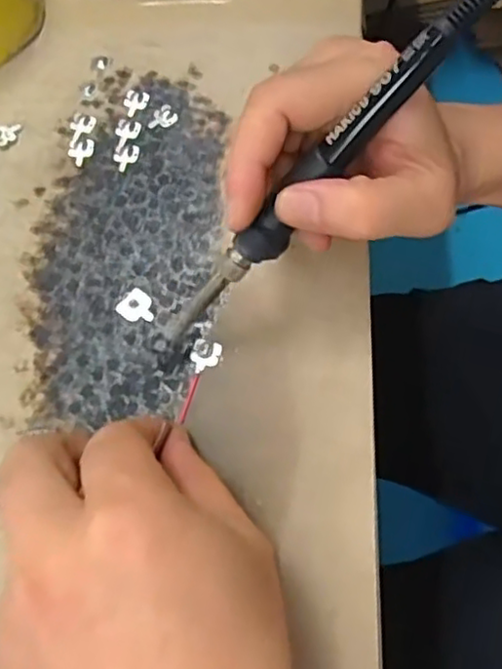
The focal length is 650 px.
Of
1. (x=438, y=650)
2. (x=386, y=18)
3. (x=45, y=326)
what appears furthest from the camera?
(x=386, y=18)

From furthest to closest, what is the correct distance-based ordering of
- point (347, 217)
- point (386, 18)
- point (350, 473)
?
point (386, 18)
point (350, 473)
point (347, 217)

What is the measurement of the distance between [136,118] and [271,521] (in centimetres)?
21.6

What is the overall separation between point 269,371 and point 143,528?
11.2 cm

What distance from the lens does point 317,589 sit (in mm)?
271

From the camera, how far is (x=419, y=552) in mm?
527

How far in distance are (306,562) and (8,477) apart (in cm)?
11.7

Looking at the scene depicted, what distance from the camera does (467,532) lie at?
1.693 feet

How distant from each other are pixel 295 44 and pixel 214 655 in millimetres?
298

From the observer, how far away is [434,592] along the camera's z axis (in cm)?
50.0

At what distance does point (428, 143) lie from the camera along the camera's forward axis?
23.8 cm

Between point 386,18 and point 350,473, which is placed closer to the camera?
point 350,473

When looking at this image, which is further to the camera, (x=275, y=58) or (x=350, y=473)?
(x=275, y=58)

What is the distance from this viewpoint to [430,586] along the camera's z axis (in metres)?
0.504

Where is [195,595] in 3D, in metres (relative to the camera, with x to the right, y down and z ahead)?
(-0.014, 0.070, 0.197)

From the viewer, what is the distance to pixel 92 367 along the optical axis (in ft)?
1.018

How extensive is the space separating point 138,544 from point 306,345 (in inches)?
5.00

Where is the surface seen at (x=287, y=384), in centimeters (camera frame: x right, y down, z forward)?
(1.7, 2.0, 29.4)

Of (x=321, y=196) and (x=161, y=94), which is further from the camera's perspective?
(x=161, y=94)

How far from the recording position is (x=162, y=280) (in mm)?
320

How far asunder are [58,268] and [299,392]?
0.133 metres

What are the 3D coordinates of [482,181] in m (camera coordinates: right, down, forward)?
(0.108, -0.072, 0.285)

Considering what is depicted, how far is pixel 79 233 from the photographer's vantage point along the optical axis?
333 mm
